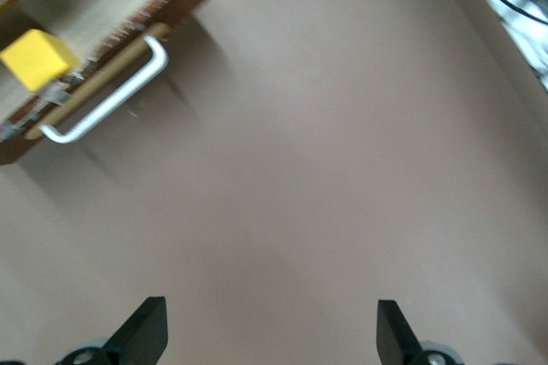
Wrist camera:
Relative to my fingertips, how far to the side is the handle at (x=107, y=104)?
A) right by 8.3 inches
B) left by 8.3 inches
Answer:
B
Forward distance along the gripper's axis, fingertips to the yellow block at (x=37, y=58)?
A) 13.6 inches
B) 9.5 inches
Answer:
B
How far is the handle at (x=107, y=104) beyond where the jaws currently end, along the gripper axis?
A) 5.9 inches
B) 10.7 inches
Answer:
B
Distance and direction, both horizontal and vertical, from the gripper's aim to the yellow block at (x=37, y=58)?
A) right by 10.6 inches; up by 6.4 inches
B) left by 10.6 inches; down by 6.4 inches
C) right by 10.6 inches; down by 6.4 inches
D) left by 10.6 inches; up by 6.4 inches
Answer:
D
